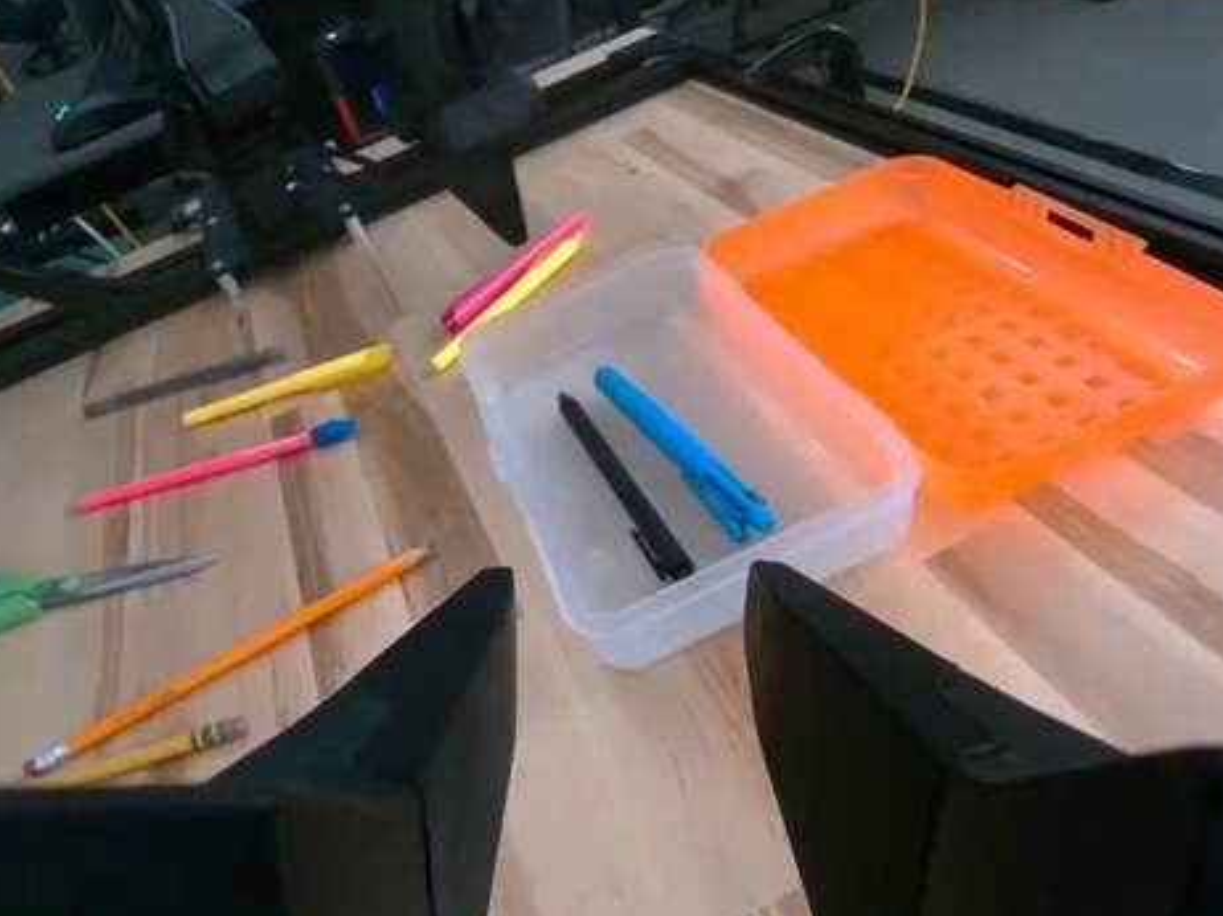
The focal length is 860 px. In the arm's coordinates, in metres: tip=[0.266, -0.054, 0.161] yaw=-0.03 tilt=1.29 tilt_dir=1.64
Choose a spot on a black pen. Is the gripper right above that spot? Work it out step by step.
Black pen: pixel (626, 488)
Spot straight below the gripper: below the picture
Gap right in the picture ≈ -0.027 m
Gap up in the picture ≈ 0.200 m
Picture right, in the arm's axes = (cos(yaw), sin(yaw)) = (cos(-0.03), sin(-0.03)) = (1.000, -0.030)
Picture up, in the arm's axes = (-sin(yaw), cos(yaw)) = (0.030, 1.000)
Move = gap right × picture right + gap up × picture up = -0.027 × (1.000, -0.030) + 0.200 × (0.030, 1.000) = (-0.021, 0.201) m
Target = tip + move = (0.266, -0.054) + (-0.021, 0.201) = (0.245, 0.147) m
Length of the move = √((-0.021)² + 0.201²) = 0.202 m
Lined up (within 0.02 m)? 0.202 ≥ 0.02, so no
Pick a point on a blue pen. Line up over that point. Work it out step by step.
Blue pen: pixel (684, 454)
Spot straight below the gripper: below the picture
Gap right in the picture ≈ 0.000 m
Gap up in the picture ≈ 0.203 m
Picture right, in the arm's axes = (cos(yaw), sin(yaw)) = (cos(-0.03), sin(-0.03)) = (1.000, -0.030)
Picture up, in the arm's axes = (-sin(yaw), cos(yaw)) = (0.030, 1.000)
Move = gap right × picture right + gap up × picture up = 0.000 × (1.000, -0.030) + 0.203 × (0.030, 1.000) = (0.006, 0.203) m
Target = tip + move = (0.266, -0.054) + (0.006, 0.203) = (0.272, 0.149) m
Length of the move = √(0.006² + 0.203²) = 0.203 m
Lined up before moving (within 0.02 m)? 0.203 ≥ 0.02, so no
